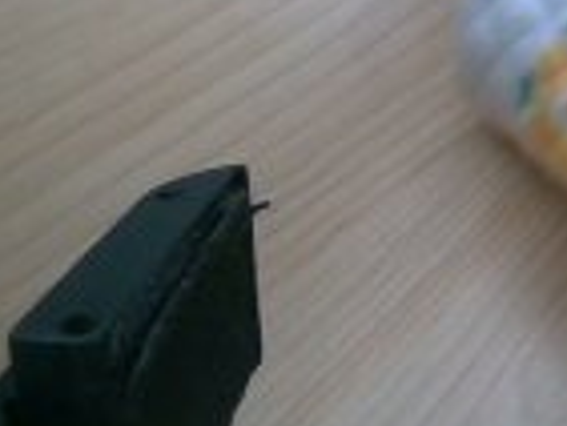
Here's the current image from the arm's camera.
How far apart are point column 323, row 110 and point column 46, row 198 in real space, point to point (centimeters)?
~6.4cm.
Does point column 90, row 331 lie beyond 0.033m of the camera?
Yep.
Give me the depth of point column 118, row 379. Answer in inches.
~2.8in.
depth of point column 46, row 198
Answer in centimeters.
~20.7cm.
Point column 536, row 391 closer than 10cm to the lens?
Nope.
